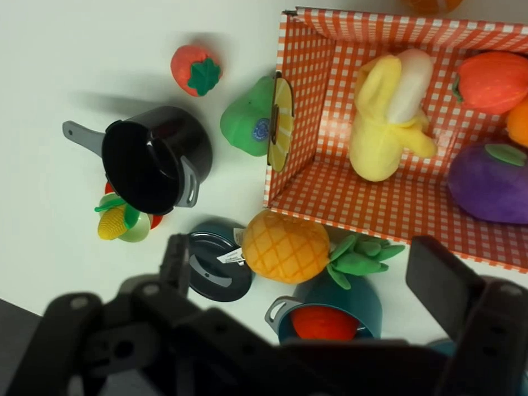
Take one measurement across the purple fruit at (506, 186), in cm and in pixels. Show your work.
True size ≈ 6.8 cm
Endpoints: (504, 223), (509, 144)
Size in the image = √((509 - 504)² + (223 - 144)²) = 79 px
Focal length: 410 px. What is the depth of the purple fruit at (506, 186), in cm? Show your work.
Distance from the camera = focal length × true size / size in the image = 410 × 6.8 / 79 = 35.3 cm
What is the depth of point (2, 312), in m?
1.67
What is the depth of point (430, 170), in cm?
41.5
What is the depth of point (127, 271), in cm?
69.5
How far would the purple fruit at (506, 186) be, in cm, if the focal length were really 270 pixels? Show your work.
Distance from the camera = focal length × true size / size in the image = 270 × 6.8 / 79 = 23.2 cm
